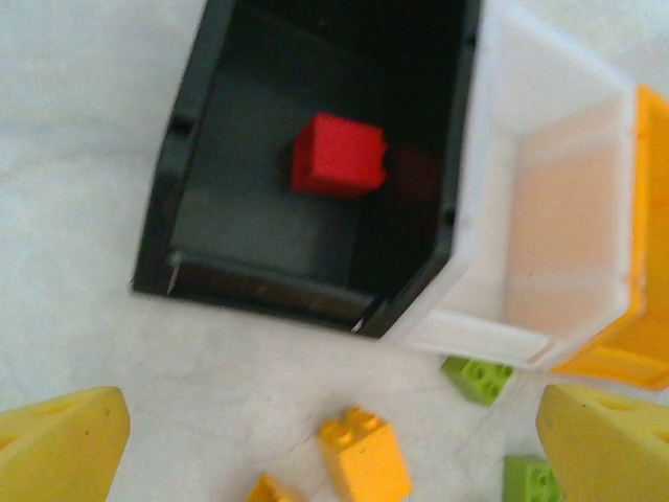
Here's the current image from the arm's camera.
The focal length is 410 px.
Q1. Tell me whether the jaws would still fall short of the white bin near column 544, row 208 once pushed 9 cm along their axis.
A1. Yep

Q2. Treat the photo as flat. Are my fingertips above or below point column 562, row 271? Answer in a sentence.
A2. In the photo, the fingertips are below point column 562, row 271.

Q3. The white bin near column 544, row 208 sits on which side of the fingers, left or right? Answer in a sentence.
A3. To line up with the white bin near column 544, row 208, the gripper must shift right.

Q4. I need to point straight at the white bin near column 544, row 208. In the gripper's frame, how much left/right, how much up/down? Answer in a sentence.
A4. To line the gripper up with the white bin near column 544, row 208 in its own frame, it should move 14.4 cm right and 2.1 cm down.

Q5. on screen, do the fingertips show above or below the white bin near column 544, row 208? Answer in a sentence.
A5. The fingertips appear below the white bin near column 544, row 208 in the 2D image.

